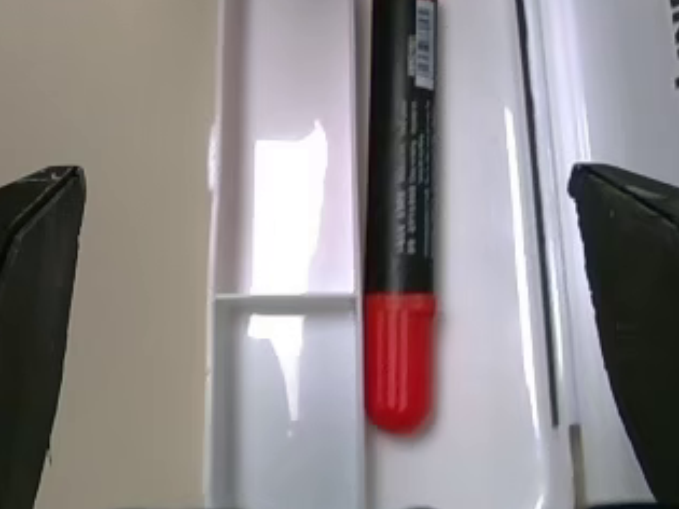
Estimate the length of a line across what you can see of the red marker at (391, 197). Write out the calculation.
Physical span: about 1.7 cm
Opposite edges: (368, 197), (435, 197)
Span in pixels = 435 - 368 = 67 px
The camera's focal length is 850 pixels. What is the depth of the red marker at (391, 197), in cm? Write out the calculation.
Depth = focal length * physical span / span in pixels = 850 * 1.7 / 67 = 21.6 cm
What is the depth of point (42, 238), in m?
0.10
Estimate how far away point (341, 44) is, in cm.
24.5
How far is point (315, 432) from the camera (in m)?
0.21
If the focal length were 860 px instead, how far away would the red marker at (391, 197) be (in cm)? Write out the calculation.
Depth = focal length * physical span / span in pixels = 860 * 1.7 / 67 = 21.8 cm
